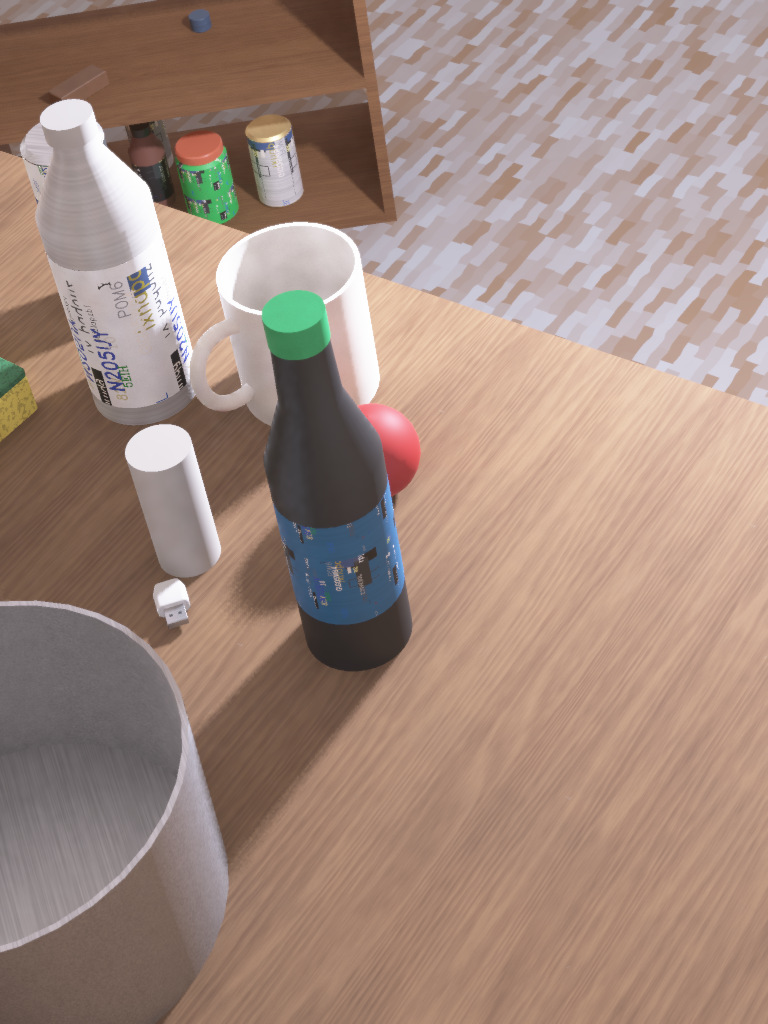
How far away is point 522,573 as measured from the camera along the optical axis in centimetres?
101.5

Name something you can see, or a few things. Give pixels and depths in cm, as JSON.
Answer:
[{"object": "USB stick", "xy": [172, 602], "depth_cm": 101.8}]

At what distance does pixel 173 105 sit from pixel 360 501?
5.476 feet

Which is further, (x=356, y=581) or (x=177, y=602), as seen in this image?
(x=177, y=602)

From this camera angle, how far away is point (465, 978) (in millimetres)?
847

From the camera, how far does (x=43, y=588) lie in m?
1.052

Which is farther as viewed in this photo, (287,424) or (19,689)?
(19,689)

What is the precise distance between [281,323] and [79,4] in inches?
98.03

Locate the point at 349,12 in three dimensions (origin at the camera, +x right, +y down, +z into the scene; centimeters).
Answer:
(-4.9, -70.7, 255.4)

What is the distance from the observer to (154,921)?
80.8 cm

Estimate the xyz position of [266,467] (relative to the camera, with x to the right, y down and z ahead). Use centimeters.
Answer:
(-5.8, -2.2, 89.6)

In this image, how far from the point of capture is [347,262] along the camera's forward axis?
3.624 ft

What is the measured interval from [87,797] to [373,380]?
33.0 cm

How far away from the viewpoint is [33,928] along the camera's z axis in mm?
890

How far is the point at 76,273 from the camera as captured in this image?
105.2cm

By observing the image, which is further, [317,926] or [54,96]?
[54,96]

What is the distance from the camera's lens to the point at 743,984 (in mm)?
828

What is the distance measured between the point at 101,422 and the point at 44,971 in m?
0.450
